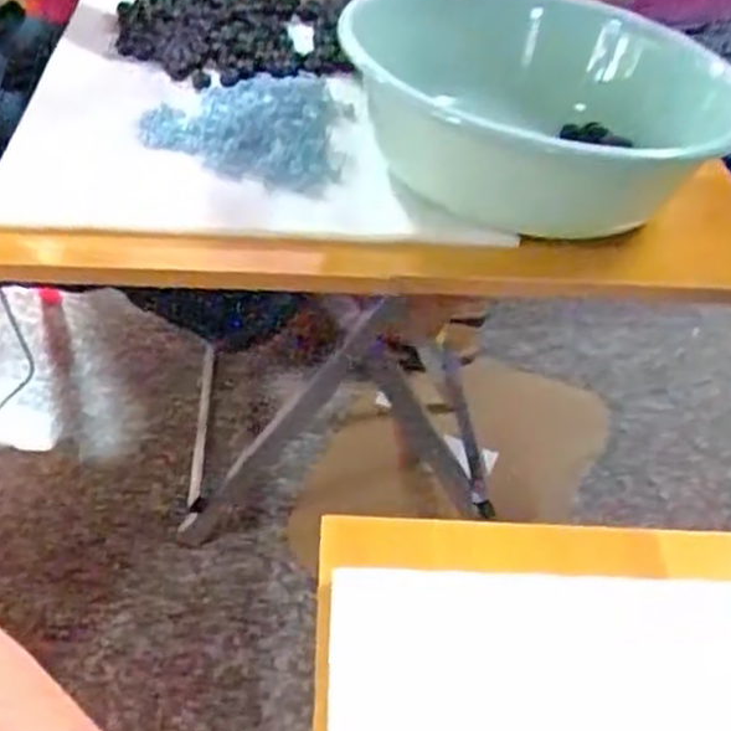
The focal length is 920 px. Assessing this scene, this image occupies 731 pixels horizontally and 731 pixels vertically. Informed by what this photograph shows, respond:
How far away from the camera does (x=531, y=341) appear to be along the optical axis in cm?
141.4

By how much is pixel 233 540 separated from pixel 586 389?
0.623 meters

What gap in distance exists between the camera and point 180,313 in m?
1.115

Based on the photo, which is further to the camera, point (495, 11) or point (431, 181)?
point (495, 11)

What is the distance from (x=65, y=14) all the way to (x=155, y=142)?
38.7 centimetres

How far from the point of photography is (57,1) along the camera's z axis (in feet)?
3.318

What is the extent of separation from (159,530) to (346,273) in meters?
0.575

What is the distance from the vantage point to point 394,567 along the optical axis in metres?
0.428

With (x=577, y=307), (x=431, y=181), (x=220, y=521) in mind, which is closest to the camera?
(x=431, y=181)

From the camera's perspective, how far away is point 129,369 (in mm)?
1298

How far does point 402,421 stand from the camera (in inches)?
51.16

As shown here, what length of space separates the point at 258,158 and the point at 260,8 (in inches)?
13.74

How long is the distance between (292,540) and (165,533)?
0.151m

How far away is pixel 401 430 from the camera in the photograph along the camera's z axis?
51.28 inches

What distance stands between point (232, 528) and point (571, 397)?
0.600 metres

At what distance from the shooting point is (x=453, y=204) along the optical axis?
2.292ft

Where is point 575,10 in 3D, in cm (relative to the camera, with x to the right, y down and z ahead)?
(18.1, -30.6, 79.9)

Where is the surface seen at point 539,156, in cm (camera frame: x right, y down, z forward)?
(11.9, -14.2, 63.0)

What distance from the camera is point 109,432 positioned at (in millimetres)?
1258

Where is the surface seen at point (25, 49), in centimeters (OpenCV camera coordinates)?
(-29.9, -27.8, 80.8)

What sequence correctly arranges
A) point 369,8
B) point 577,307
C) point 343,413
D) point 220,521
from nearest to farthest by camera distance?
point 369,8, point 220,521, point 343,413, point 577,307

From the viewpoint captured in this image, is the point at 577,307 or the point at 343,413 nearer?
the point at 343,413

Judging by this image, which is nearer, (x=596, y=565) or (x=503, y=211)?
(x=596, y=565)
